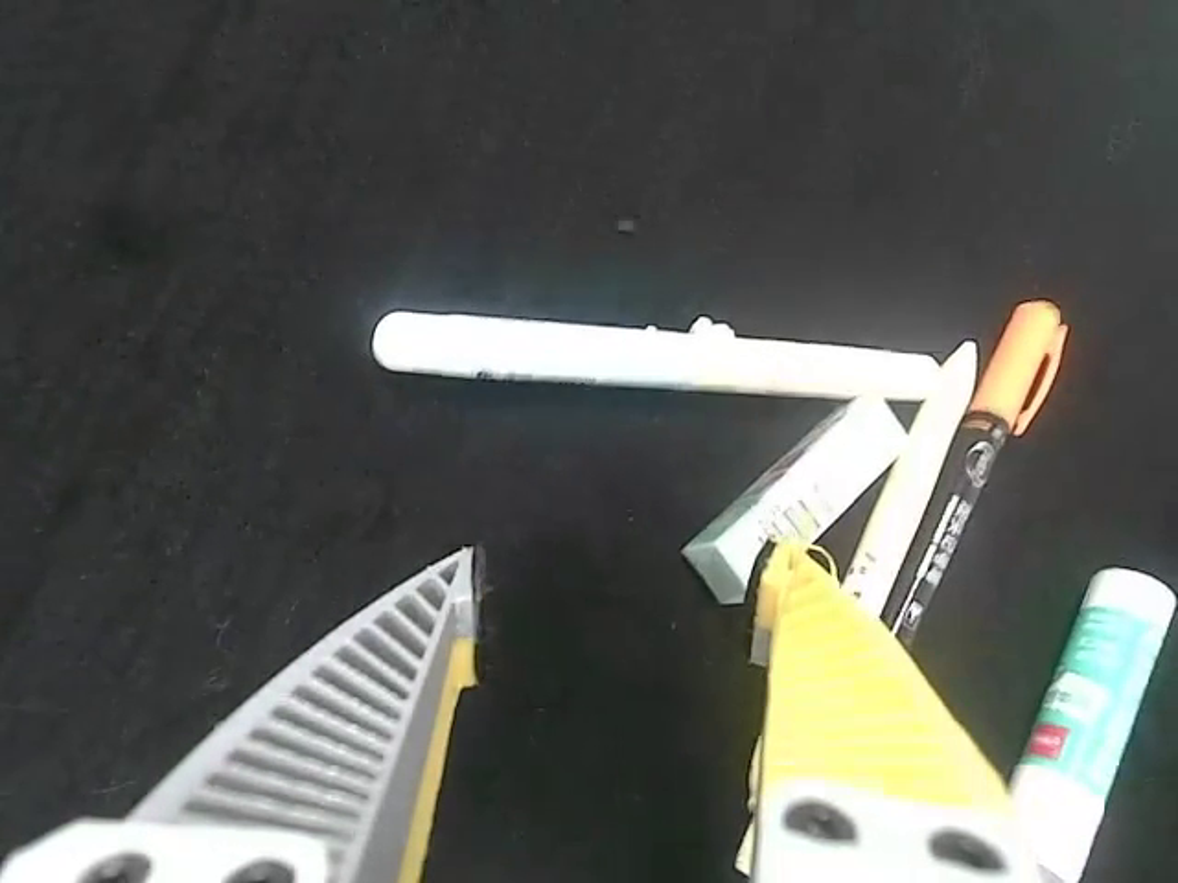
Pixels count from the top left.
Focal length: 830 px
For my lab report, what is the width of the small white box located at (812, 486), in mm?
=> Roughly 17 mm
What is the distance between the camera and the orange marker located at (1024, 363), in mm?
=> Roughly 213 mm
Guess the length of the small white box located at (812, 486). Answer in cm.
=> Roughly 6 cm
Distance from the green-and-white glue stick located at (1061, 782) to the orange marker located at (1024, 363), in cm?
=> Roughly 10 cm
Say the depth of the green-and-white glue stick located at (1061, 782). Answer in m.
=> Roughly 0.20 m
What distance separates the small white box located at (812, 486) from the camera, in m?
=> Roughly 0.18 m
